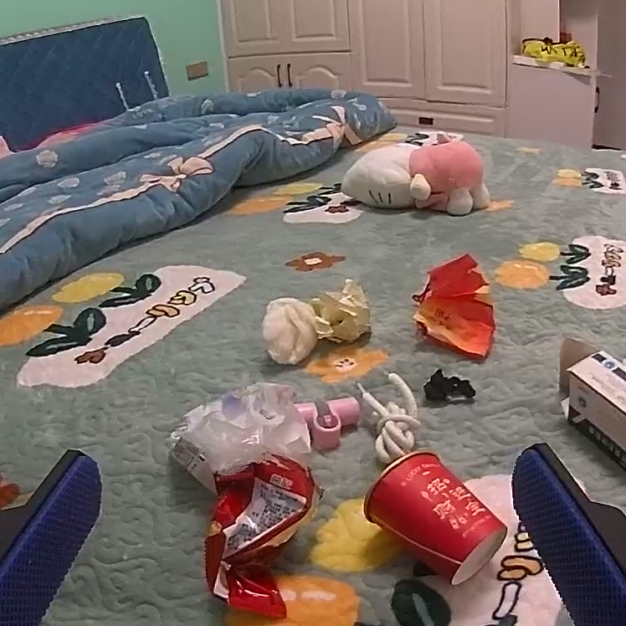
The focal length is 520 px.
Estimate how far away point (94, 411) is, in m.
0.483
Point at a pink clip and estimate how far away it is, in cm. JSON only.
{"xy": [331, 418], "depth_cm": 44.3}
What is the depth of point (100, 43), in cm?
194.1
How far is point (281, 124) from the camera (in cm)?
142.4
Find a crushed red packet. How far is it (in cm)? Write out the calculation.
Location: (457, 310)
Opposite edges: (442, 264), (464, 355)
Size in pixels = sqrt((464 - 442)^2 + (355 - 264)^2) = 94 px
True size: about 9.8 cm
Depth = focal length * true size / size in pixels = 520 * 9.8 / 94 = 54.2 cm
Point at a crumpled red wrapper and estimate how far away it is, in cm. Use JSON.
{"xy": [256, 527], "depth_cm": 32.5}
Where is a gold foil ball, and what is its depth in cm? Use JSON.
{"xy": [344, 314], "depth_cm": 54.5}
